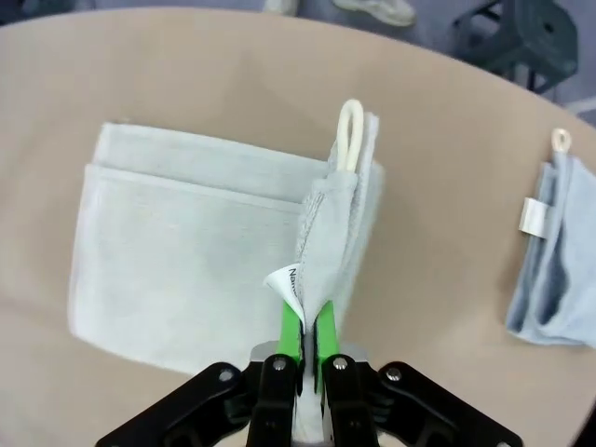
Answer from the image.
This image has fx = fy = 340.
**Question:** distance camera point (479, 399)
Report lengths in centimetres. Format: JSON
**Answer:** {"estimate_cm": 28.5}

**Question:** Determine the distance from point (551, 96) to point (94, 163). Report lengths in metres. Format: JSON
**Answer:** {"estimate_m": 1.623}

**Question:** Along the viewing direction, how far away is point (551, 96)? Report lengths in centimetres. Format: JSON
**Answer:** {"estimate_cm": 109.8}

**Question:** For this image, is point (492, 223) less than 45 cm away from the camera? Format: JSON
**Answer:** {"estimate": true}

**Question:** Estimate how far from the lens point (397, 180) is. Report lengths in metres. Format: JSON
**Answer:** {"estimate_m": 0.252}

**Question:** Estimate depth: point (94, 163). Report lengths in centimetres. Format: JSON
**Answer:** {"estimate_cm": 24.4}

